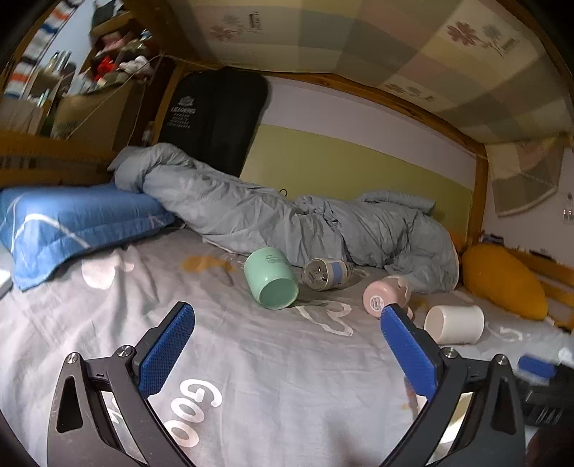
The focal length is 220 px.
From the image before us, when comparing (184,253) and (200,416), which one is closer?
(200,416)

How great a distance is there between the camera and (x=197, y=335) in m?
0.225

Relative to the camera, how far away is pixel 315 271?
1.696 feet

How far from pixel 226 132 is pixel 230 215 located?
59.4 centimetres

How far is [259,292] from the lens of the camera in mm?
352

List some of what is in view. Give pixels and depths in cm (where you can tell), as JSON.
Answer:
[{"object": "crumpled grey duvet", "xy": [287, 223], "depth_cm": 65.3}, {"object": "blue pillow", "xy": [72, 223]}, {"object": "blue band", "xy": [338, 273]}, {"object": "plain white cup", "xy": [455, 324], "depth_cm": 28.4}, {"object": "pink mug", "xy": [386, 296], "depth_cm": 39.3}, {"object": "green mug", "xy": [272, 277], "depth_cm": 35.3}]

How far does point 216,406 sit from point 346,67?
1176 mm

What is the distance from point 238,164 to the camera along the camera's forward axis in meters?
1.033

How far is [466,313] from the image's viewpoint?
11.45 inches

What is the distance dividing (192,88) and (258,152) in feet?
1.709

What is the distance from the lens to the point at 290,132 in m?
1.024

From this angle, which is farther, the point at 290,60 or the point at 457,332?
the point at 290,60

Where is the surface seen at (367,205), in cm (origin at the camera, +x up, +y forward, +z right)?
(13.7, 83.7, 33.0)

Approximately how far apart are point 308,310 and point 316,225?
387mm

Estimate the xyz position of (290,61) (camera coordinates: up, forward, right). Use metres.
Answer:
(0.817, 0.767, 0.020)

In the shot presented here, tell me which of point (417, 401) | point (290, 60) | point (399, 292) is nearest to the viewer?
point (417, 401)

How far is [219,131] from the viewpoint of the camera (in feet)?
3.154

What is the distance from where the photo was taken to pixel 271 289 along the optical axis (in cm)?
35.6
